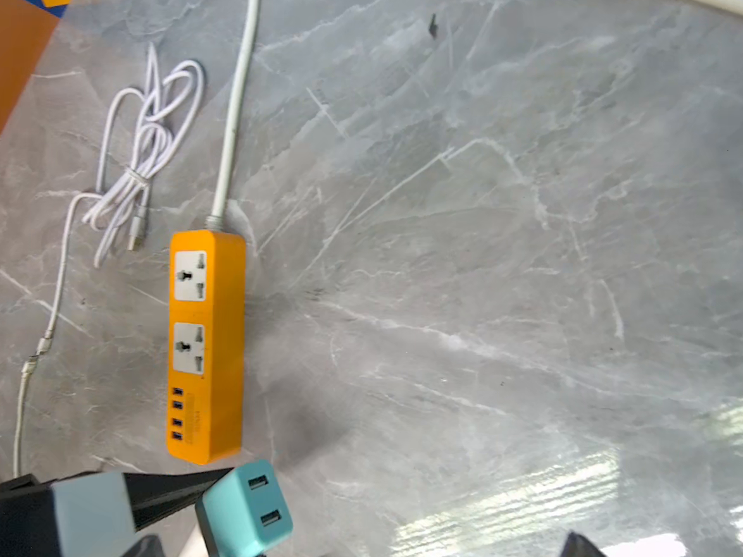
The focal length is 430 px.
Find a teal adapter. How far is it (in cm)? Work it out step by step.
Location: (242, 510)
Edge pixels: (201, 531), (284, 499)
Size in the image = sqrt((284 - 201)**2 + (531 - 499)**2) = 89 px
Physical size ~ 4.8 cm
Distance from the camera = focal length * physical size / size in the image = 430 * 4.8 / 89 = 23.2 cm
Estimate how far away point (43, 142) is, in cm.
49.8
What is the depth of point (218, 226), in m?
0.337
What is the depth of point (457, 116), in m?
0.238
